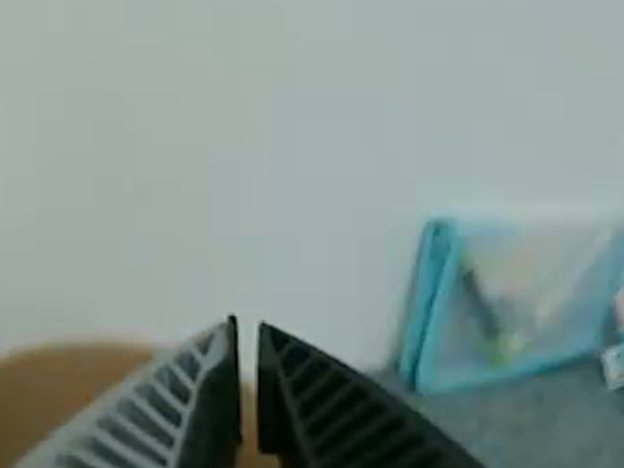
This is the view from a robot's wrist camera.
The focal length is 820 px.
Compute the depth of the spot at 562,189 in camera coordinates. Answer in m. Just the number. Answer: 0.565
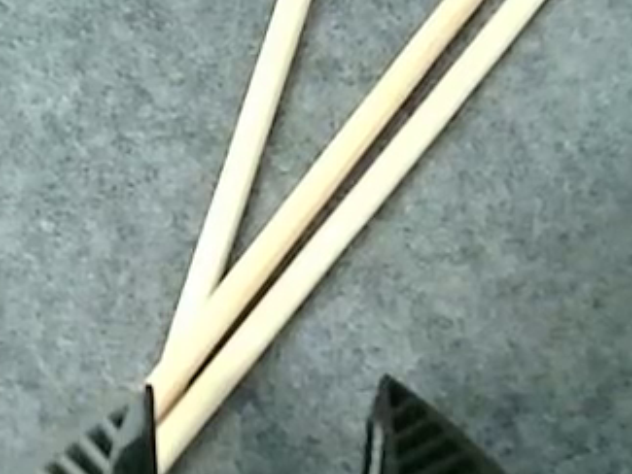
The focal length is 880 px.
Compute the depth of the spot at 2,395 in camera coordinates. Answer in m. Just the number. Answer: 0.153
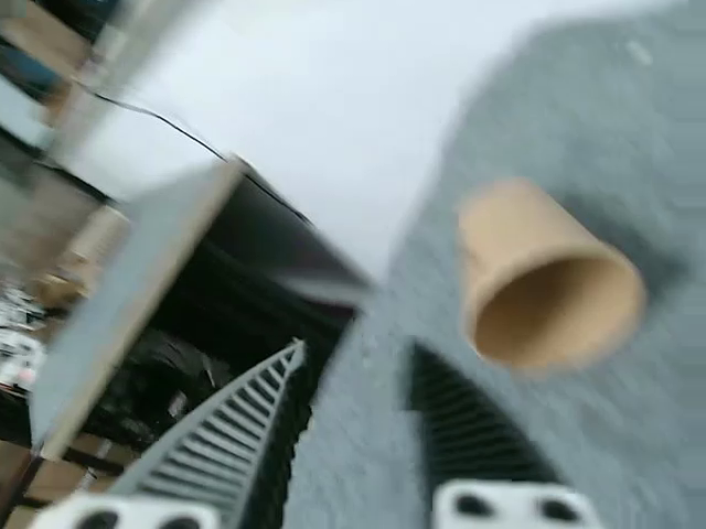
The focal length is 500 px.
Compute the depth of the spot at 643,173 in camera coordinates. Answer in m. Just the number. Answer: 0.270
